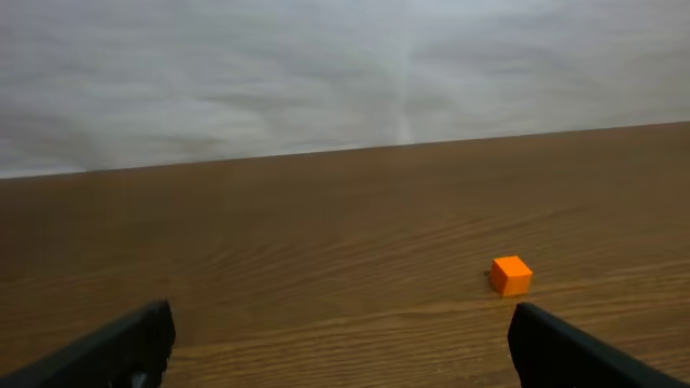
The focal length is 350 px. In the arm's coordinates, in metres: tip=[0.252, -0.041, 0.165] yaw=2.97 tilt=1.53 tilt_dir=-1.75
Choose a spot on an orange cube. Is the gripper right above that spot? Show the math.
Orange cube: pixel (512, 274)
Going straight down, the gripper lands: below the picture
Gap right in the picture: about 0.152 m
Gap up in the picture: about 0.193 m
Picture right, in the arm's axes = (cos(yaw), sin(yaw)) = (cos(2.97), sin(2.97)) = (-0.985, 0.171)
Picture up, in the arm's axes = (-sin(yaw), cos(yaw)) = (-0.171, -0.985)
Move = gap right * picture right + gap up * picture up = 0.152 * (-0.985, 0.171) + 0.193 * (-0.171, -0.985) = (-0.183, -0.164) m
New position = tip + move = (0.252, -0.041) + (-0.183, -0.164) = (0.069, -0.205) m
Length of the move = sqrt((-0.183)^2 + (-0.164)^2) = 0.246 m
Lined up (within 0.02 m)? 0.246 >= 0.02, so no
